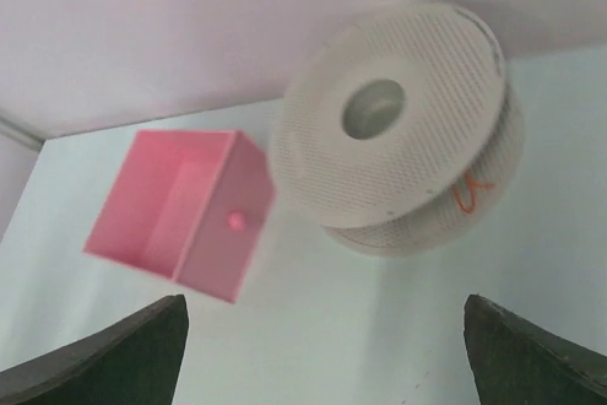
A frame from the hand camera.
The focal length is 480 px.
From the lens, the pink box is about 547 mm away.
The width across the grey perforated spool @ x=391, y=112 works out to 192 mm.
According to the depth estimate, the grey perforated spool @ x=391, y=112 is 375 mm from the camera.
